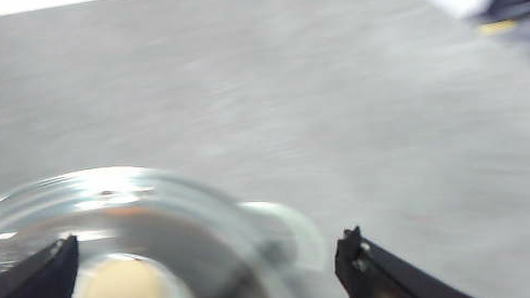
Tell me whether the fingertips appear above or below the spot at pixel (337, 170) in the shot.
below
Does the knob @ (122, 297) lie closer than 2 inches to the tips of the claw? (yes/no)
no
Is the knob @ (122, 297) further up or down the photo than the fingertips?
down
